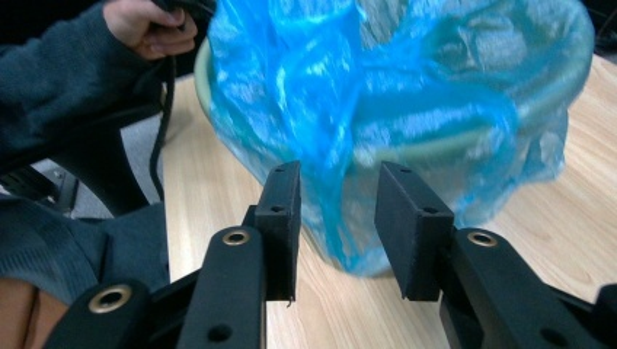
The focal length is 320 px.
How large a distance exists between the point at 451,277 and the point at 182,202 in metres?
0.36

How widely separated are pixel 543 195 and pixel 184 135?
17.67 inches

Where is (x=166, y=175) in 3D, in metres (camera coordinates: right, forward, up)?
(-0.187, 0.418, -0.001)

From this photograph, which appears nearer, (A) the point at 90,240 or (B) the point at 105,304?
(B) the point at 105,304

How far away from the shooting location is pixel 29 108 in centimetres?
36.8

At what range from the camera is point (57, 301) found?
0.29 meters

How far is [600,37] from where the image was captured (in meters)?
1.26

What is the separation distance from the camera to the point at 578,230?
28.5cm

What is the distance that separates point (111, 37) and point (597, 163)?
20.33 inches

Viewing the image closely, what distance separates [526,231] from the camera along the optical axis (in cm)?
29.3

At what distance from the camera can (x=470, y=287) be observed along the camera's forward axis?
0.06 meters

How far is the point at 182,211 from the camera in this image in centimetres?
37.7

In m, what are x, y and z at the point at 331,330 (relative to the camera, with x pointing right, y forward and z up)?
(0.020, 0.268, -0.133)

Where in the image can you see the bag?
(406, 93)

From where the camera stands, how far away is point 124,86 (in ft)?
1.23

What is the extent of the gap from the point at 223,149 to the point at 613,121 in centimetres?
46.5

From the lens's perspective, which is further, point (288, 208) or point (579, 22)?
point (579, 22)

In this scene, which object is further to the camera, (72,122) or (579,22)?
(72,122)
